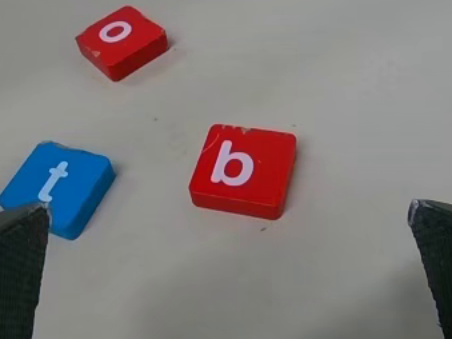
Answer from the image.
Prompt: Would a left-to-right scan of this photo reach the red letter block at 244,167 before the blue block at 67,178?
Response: no

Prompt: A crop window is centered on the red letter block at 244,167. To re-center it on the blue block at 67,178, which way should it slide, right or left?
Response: left

